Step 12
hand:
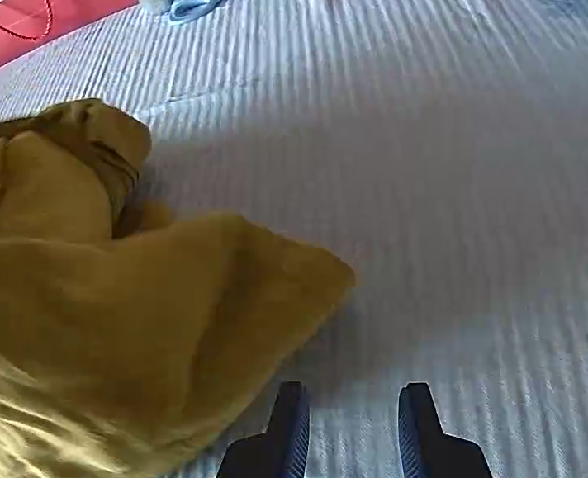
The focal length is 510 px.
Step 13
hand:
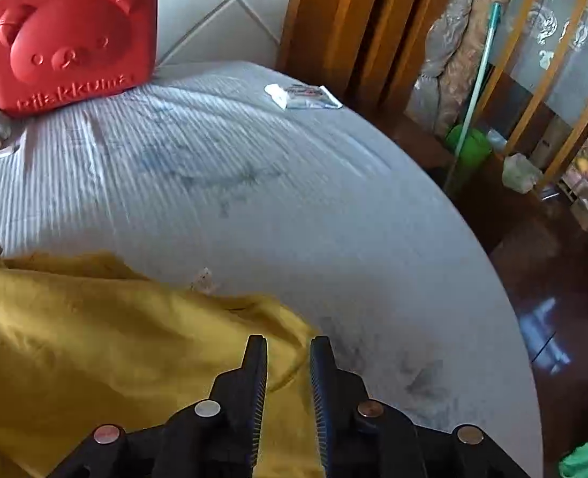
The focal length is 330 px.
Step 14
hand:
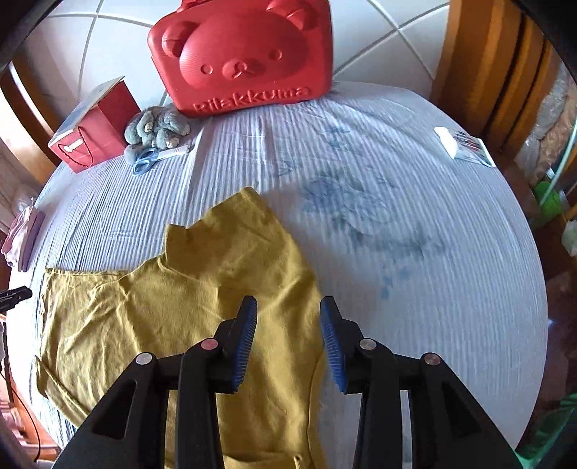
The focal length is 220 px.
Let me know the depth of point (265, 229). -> 23.8 cm
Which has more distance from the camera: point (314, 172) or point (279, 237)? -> point (314, 172)
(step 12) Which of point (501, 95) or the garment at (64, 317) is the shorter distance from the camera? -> the garment at (64, 317)
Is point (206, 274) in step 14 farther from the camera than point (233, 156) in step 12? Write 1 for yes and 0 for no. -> 0
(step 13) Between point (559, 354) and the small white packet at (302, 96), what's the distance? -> 211.3 cm
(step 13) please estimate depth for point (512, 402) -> 25.5 cm
